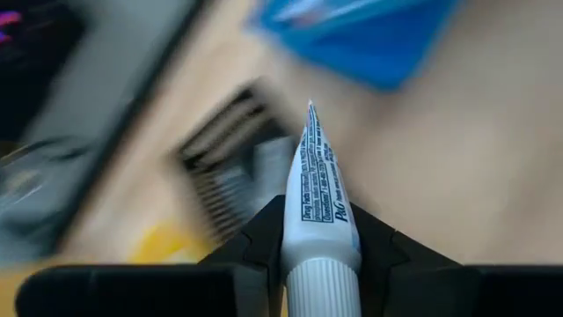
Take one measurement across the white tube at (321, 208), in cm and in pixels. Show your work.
Real size ≈ 1.8 cm
Edges: (285, 208), (350, 208)
Size in pixels = 350 − 285 = 65 px
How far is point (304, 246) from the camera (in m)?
0.069
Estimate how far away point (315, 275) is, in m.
0.065
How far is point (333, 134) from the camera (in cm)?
26.6
